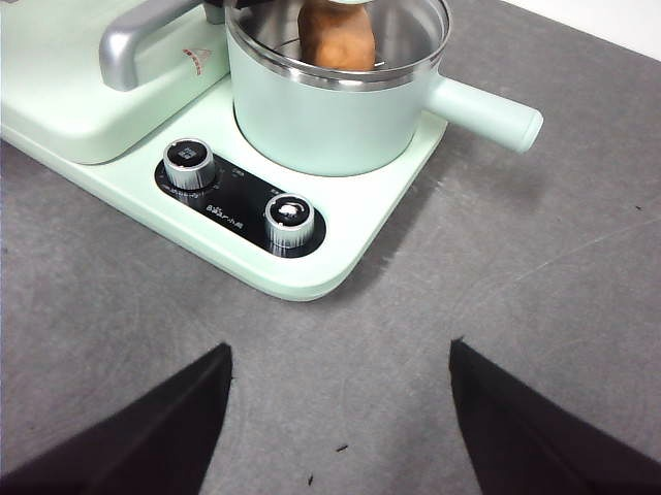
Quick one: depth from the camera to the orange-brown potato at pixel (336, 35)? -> 32.3 cm
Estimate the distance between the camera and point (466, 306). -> 37.1 cm
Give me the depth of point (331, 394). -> 32.0 cm
